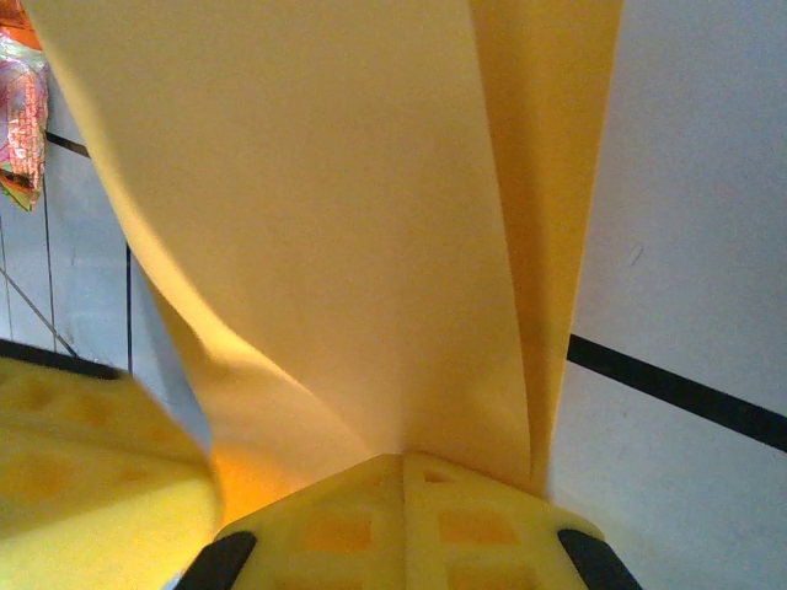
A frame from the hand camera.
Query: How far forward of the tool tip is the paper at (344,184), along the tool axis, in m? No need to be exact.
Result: around 0.02 meters
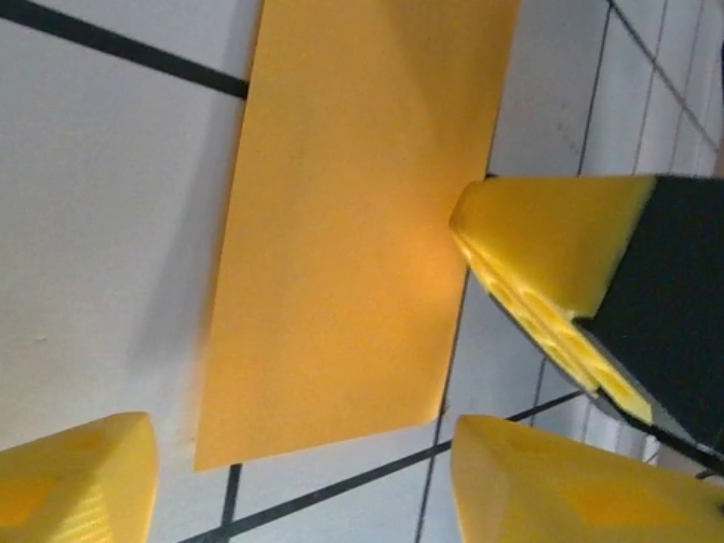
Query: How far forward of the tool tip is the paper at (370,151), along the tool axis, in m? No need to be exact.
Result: around 0.08 meters
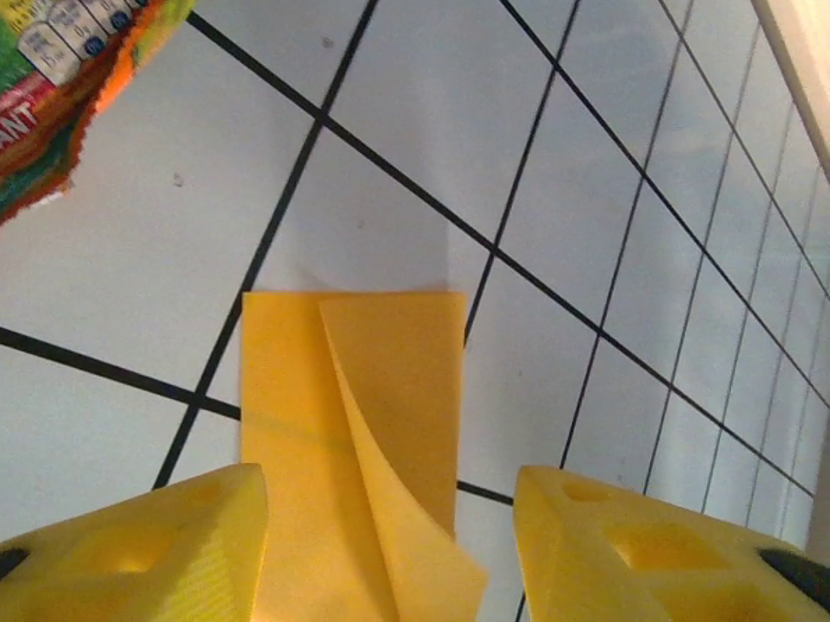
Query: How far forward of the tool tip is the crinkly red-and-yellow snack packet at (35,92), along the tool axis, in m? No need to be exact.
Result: around 0.05 meters
